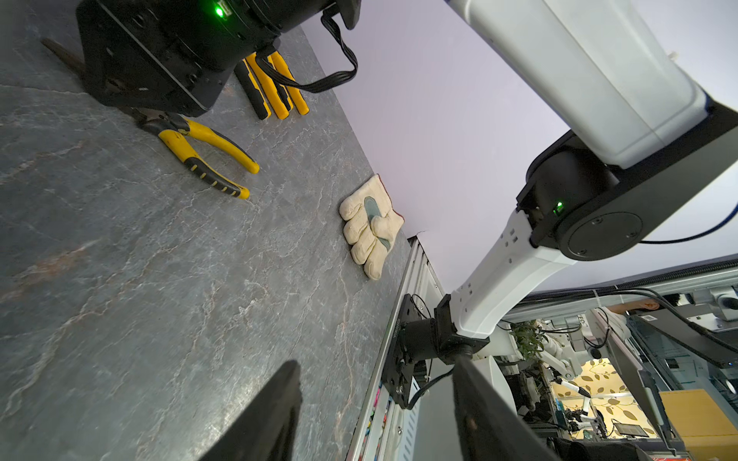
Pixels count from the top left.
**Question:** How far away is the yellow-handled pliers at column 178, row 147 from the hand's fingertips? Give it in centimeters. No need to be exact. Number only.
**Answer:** 25

